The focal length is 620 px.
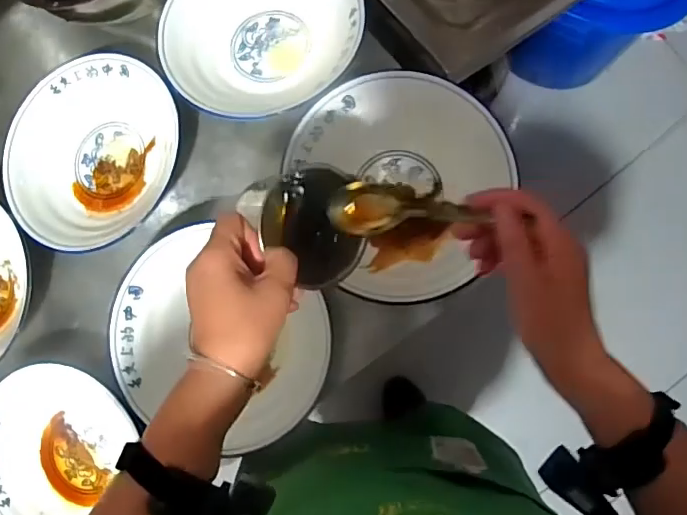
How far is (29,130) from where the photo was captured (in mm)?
713

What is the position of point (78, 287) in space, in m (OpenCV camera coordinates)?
(-0.352, 0.039, 0.765)

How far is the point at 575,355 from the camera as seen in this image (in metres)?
0.383

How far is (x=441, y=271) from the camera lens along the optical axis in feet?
2.163

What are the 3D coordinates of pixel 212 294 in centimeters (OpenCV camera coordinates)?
(-9.2, 2.6, 42.4)

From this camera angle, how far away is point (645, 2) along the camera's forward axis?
101.2 cm

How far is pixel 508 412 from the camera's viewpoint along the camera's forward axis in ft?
4.469

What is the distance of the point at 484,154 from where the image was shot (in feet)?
2.440

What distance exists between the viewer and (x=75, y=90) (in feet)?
2.384

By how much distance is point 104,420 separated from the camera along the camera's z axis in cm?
74.3

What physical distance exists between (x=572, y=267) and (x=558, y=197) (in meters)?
1.148

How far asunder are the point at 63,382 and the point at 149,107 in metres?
0.396

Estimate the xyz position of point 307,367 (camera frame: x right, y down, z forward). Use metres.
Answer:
(-0.037, 0.114, 0.632)

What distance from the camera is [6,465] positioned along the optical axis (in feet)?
2.219
